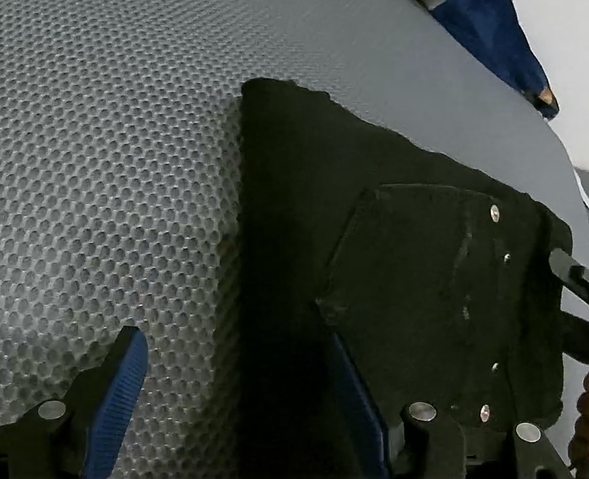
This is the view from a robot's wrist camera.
**Question:** What is the distance between the camera and the spot at (102, 297) in cm? Digits only.
**Answer:** 12.9

**Question:** What is the distance between the camera and the spot at (152, 10) in cm? Digits only.
**Answer:** 18.1

**Question:** What is the distance between the camera and the spot at (0, 406) in cm? Digits only.
**Answer:** 9.5

**Question:** What is the distance between the camera and the spot at (132, 354) in cm? Digits only.
**Answer:** 9.9

**Question:** What is the distance between the camera and the spot at (232, 262) in cm? Digits only.
**Answer:** 16.2

**Question:** What is the distance between the camera and the spot at (260, 259) in cm? Digits only.
**Answer:** 14.1

**Question:** What's the camera's distance to the spot at (25, 54) in cm? Digits only.
**Answer:** 13.3

